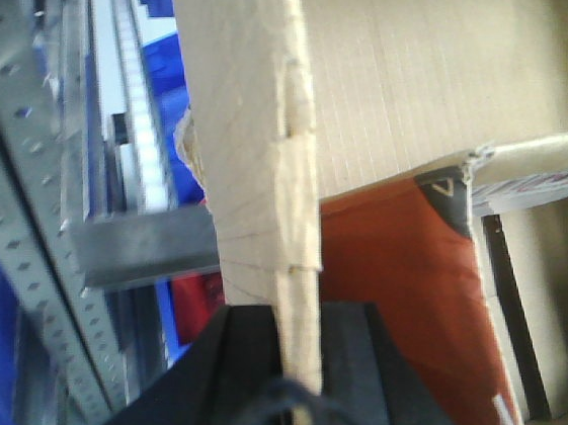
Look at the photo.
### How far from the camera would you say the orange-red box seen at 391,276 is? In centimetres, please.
15.1 cm.

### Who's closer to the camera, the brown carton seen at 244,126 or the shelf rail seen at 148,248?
The brown carton.

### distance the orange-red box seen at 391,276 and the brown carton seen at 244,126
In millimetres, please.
74 mm.

